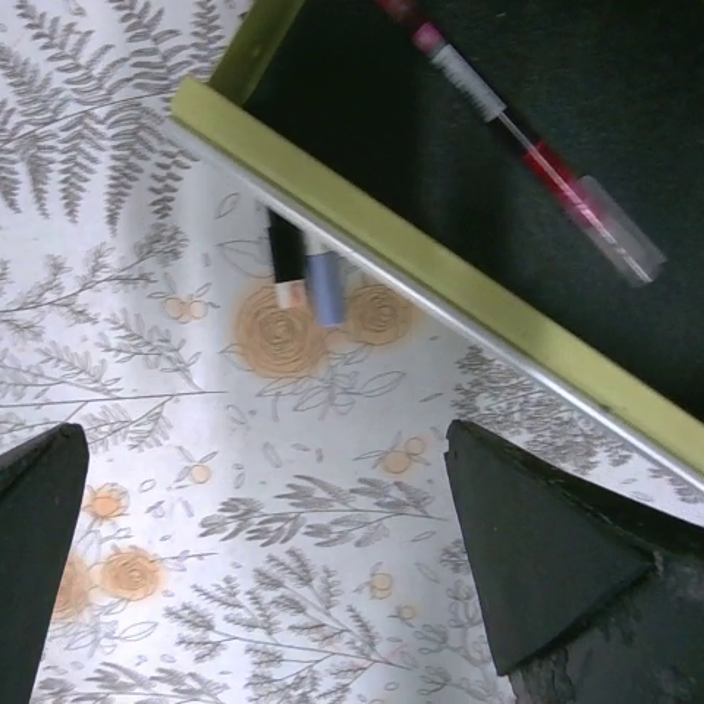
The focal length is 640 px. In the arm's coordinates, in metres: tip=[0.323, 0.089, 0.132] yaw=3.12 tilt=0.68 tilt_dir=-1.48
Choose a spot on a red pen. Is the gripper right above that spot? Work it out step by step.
Red pen: at (593, 211)
Going straight down, the gripper lands at: (295, 343)
Offset right in the picture ≈ 0.109 m
Offset up in the picture ≈ 0.053 m
Picture right, in the arm's axes = (cos(yaw), sin(yaw)) = (cos(3.12), sin(3.12)) = (-1.000, 0.022)
Picture up, in the arm's axes = (-sin(yaw), cos(yaw)) = (-0.022, -1.000)
Move = offset right × picture right + offset up × picture up = 0.109 × (-1.000, 0.022) + 0.053 × (-0.022, -1.000) = (-0.110, -0.051) m
Goal = tip + move = (0.323, 0.089) + (-0.110, -0.051) = (0.213, 0.038) m
Length of the move = √((-0.110)² + (-0.051)²) = 0.121 m
Lined up (within 0.02 m)? 0.121 ≥ 0.02, so no
